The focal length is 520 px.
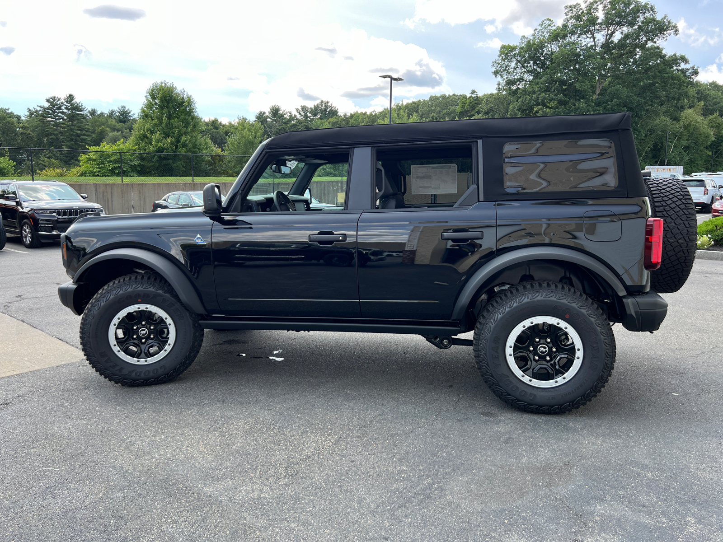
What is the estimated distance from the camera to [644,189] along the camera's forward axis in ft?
10.8

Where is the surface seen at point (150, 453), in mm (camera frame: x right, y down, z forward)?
(-1196, 1035, 2928)

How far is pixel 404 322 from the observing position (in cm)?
365

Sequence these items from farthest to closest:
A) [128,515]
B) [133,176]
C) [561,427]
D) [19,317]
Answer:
1. [133,176]
2. [19,317]
3. [561,427]
4. [128,515]

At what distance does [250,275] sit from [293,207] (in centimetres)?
76

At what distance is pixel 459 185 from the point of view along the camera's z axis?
3865mm

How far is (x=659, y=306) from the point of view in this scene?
3.26 metres

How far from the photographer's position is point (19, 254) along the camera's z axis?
1231 cm

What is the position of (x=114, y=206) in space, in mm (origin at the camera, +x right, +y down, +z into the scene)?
(-11605, -3020, 24250)

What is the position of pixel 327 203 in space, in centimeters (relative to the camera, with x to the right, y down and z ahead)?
(-26, -53, 402)

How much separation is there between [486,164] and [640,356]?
2539mm

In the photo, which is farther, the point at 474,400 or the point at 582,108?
the point at 582,108

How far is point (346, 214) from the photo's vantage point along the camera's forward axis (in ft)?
12.0

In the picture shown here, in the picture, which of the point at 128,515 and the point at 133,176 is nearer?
the point at 128,515

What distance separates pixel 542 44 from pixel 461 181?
50.9 m

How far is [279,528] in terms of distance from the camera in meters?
2.27

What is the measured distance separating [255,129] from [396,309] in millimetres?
68941

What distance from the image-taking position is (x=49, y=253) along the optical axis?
12719 mm

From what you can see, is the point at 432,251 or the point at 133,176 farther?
the point at 133,176

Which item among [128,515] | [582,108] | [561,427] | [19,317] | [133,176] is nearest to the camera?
[128,515]

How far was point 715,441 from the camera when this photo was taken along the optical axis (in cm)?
304

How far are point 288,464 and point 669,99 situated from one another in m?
55.9

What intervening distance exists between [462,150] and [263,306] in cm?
183
